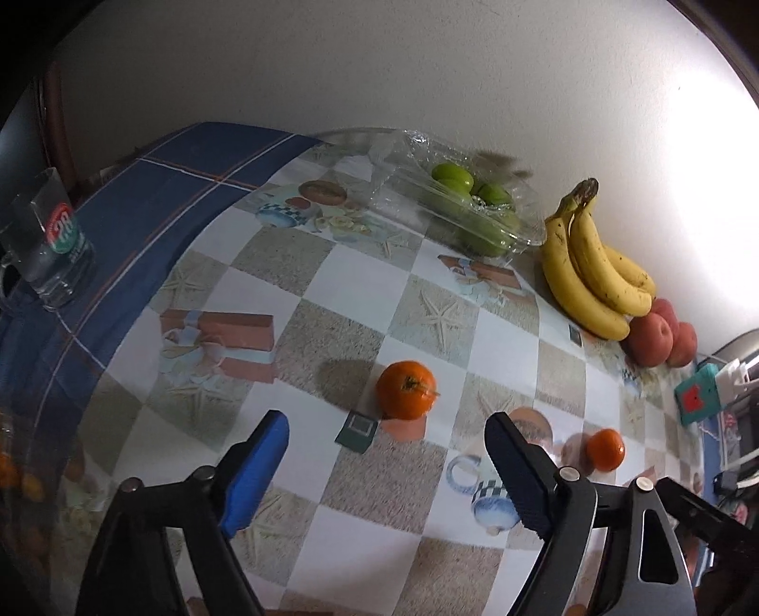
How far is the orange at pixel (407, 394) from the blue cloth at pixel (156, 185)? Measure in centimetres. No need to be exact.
I get 36cm.
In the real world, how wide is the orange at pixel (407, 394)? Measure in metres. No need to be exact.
It's about 0.04m across.
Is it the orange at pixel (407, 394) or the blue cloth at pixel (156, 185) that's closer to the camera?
The orange sits closer.
